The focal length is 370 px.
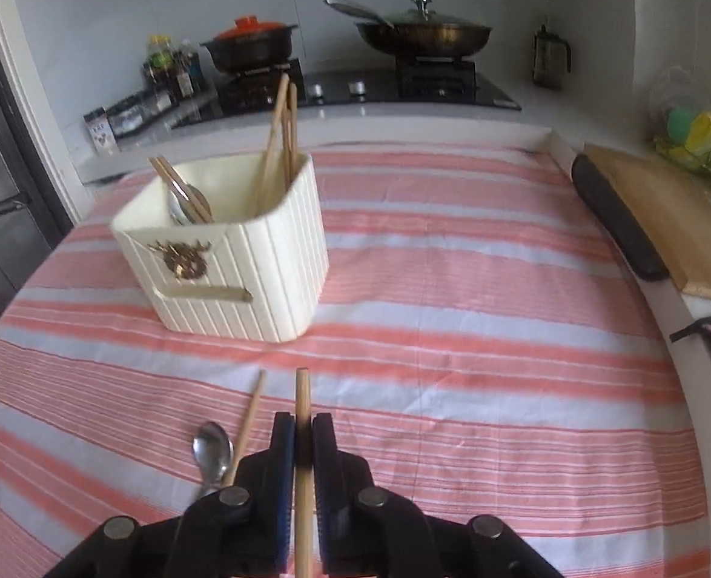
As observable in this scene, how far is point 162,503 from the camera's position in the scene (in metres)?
0.210

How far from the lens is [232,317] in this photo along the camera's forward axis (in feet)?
0.994

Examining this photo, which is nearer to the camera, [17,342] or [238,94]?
[17,342]

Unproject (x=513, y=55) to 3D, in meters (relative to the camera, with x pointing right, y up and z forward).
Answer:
(0.519, 0.730, 0.920)

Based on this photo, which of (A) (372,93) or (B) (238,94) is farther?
(B) (238,94)

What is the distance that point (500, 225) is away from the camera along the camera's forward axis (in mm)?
425

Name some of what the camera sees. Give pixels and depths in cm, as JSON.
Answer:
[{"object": "holder", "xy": [241, 268], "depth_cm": 26.1}]

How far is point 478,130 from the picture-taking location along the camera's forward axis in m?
0.592

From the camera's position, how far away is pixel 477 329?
313 millimetres

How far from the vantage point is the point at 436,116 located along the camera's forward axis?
23.39 inches

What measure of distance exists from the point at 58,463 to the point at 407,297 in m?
0.361

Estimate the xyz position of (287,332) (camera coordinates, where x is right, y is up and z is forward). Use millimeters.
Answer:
(-58, -37, 310)

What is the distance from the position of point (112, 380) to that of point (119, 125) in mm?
759

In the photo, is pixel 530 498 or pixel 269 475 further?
pixel 530 498

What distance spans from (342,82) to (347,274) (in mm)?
680

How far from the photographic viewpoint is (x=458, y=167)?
55.0 cm

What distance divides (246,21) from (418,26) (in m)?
0.418

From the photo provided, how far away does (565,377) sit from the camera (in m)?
0.272
